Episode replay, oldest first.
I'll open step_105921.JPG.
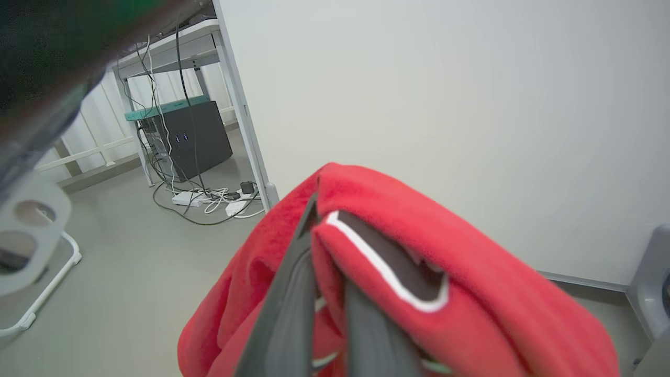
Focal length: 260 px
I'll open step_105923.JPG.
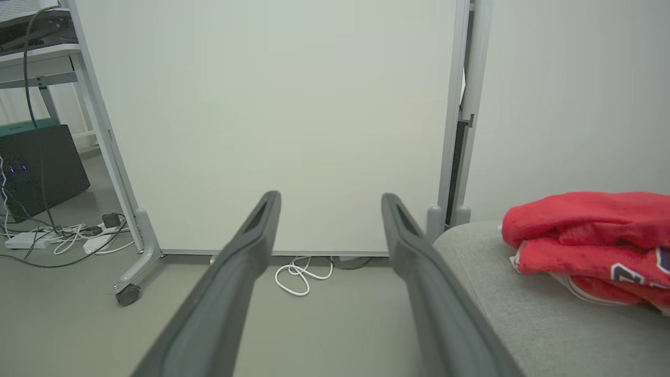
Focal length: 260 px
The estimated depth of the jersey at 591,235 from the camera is 0.25 metres.
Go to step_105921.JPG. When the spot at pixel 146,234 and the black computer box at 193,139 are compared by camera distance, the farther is the black computer box at 193,139.
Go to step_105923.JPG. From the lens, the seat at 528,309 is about 0.28 metres away.
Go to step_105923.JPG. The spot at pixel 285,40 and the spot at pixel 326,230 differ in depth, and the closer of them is the spot at pixel 285,40.
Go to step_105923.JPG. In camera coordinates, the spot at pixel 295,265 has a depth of 0.92 metres.
